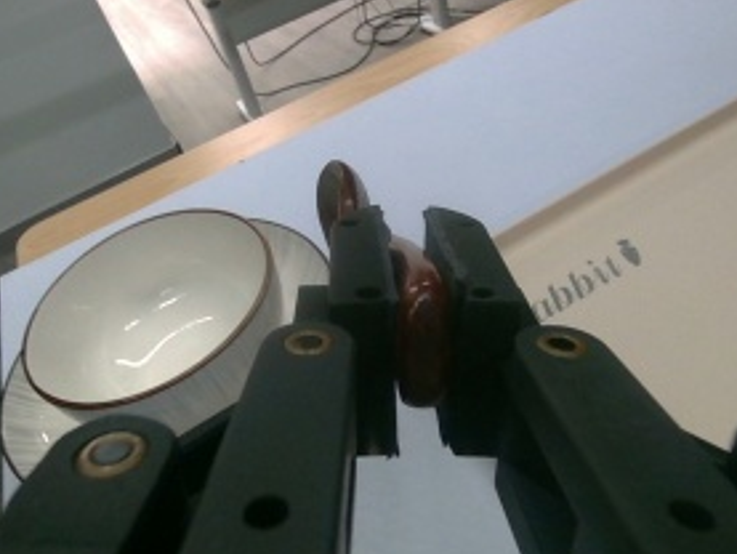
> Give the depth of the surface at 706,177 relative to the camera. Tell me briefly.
I'd say 0.332 m.
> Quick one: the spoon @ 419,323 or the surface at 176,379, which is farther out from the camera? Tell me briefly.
the surface at 176,379
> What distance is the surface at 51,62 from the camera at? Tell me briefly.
The depth is 1.551 m.
